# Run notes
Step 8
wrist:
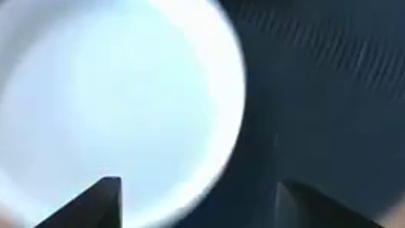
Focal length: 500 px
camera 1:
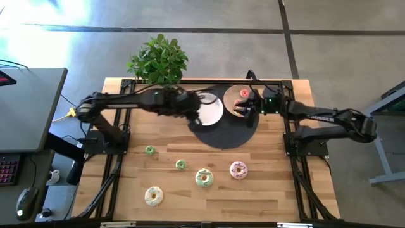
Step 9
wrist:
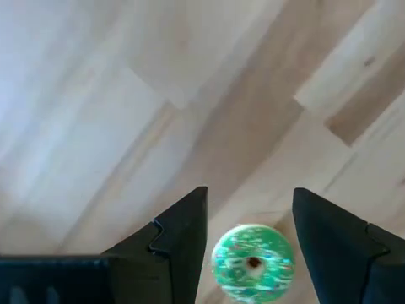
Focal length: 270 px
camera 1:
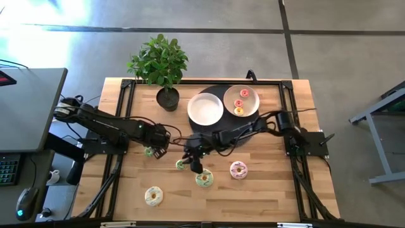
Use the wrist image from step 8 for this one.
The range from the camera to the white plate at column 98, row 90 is 34.5 cm.
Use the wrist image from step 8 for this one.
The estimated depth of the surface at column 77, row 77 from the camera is 34.8 cm.
